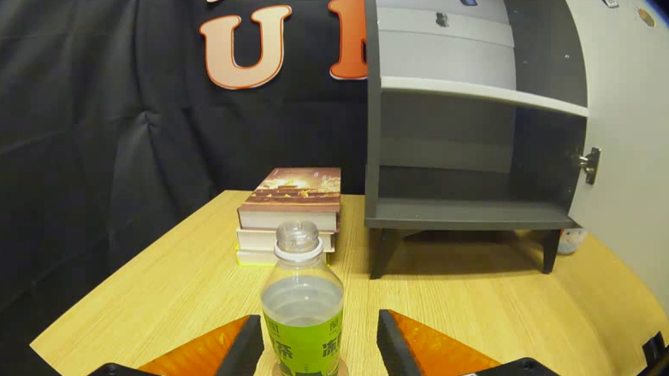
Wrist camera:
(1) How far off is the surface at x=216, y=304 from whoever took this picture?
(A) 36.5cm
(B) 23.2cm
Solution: A
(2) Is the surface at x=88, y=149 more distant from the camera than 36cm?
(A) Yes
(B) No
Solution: A
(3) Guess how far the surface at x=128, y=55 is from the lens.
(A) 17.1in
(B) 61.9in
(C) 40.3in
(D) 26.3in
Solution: D
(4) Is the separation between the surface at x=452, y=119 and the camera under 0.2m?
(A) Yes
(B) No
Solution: B
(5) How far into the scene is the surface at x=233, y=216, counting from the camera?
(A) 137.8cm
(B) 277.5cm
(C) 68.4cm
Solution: C
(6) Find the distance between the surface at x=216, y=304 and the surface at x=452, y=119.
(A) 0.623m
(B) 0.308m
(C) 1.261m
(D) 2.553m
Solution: A
